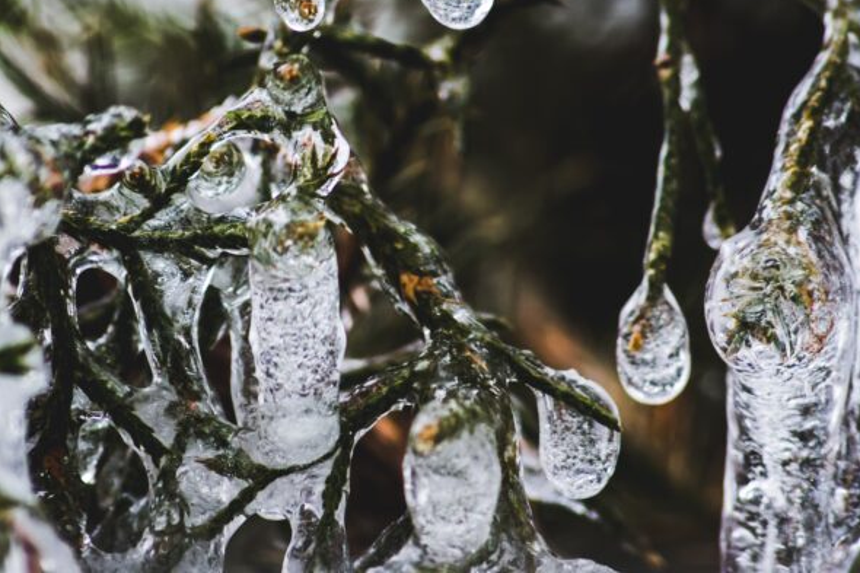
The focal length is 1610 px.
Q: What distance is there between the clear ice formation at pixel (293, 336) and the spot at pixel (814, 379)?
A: 4.3 cm
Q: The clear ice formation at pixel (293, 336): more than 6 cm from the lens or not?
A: Yes
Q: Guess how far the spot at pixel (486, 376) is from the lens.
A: 12.0 cm
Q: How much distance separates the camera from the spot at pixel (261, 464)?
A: 11.9 cm
